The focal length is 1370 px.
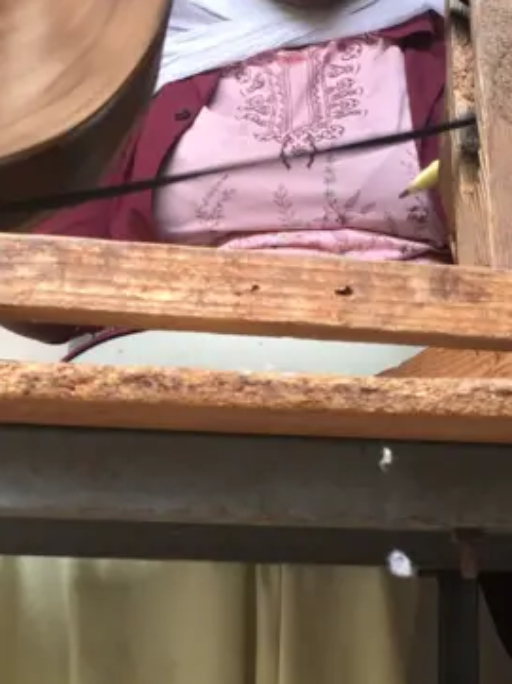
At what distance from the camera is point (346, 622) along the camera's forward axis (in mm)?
1195

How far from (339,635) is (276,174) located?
0.40m

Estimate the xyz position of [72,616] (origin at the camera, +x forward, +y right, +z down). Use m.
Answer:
(1.18, -0.16, 0.24)

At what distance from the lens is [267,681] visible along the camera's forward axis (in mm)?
1169

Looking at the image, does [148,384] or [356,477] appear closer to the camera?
[148,384]

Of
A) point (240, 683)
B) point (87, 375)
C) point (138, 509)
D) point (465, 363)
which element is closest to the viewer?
point (87, 375)

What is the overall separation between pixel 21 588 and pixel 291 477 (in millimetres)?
652

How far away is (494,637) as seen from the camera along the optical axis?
1.80 metres

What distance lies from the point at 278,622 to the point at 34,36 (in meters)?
0.61

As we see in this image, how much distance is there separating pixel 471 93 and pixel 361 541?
1.06ft

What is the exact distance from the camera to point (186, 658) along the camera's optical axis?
118cm

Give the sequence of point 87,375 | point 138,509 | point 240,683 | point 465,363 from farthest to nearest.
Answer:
point 240,683
point 465,363
point 138,509
point 87,375

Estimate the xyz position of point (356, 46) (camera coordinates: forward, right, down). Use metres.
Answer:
(1.19, 0.08, -0.25)

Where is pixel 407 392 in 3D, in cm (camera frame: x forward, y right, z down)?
(51, 6, 2)

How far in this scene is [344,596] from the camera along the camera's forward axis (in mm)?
1202

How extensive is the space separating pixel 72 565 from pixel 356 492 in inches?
25.2

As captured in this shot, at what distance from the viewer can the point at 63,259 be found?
60 cm

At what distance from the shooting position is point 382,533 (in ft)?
3.18

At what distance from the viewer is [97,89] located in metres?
0.77

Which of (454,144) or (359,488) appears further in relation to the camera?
(454,144)

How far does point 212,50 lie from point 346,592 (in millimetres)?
486

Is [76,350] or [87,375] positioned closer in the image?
[87,375]

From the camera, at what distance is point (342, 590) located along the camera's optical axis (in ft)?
3.96
